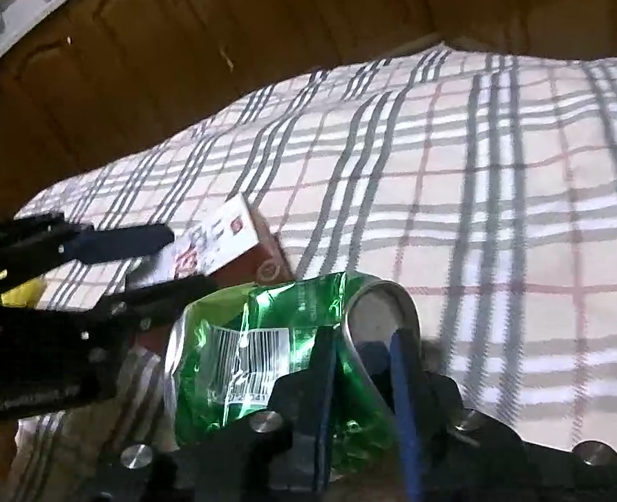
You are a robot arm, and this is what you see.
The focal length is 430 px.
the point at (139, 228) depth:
212 mm
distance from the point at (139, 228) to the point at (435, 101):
193 mm
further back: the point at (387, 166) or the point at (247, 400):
The point at (387, 166)
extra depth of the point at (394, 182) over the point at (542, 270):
70 mm
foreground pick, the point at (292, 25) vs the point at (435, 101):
The point at (435, 101)
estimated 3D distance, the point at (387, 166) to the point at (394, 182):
15 mm
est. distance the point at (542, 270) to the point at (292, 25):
1264 mm
